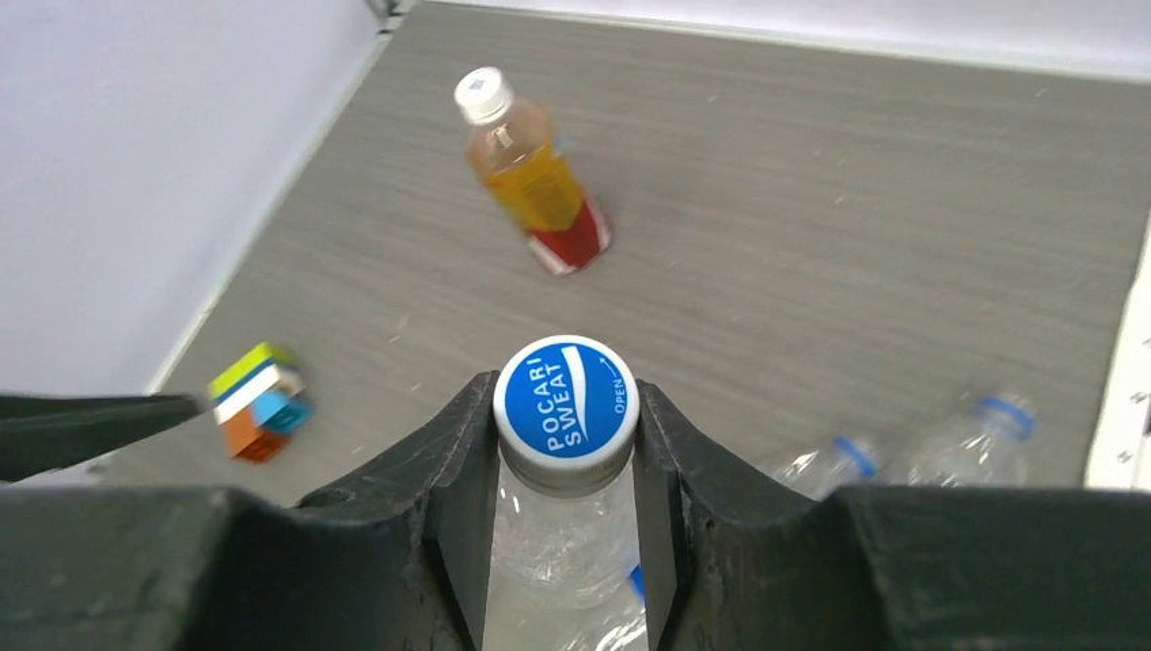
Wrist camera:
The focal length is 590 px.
Placing ten identical items end to end, which would make the shorter row: ten of the white bottle cap at (565,403) or the orange tea bottle at (517,162)?
The white bottle cap
Would the orange tea bottle at (517,162) lead if the orange tea bottle at (517,162) and the white bottle cap at (565,403) got reeled in toward the camera together?
No
Which would be less likely to stick out past the edges of a small coaster if placed on it, the white bottle cap at (565,403) or the orange tea bottle at (517,162)?
The white bottle cap
If detections are sorted by top-left-origin y in descending order, which comes first, the orange tea bottle at (517,162) or the white bottle cap at (565,403)?
The white bottle cap
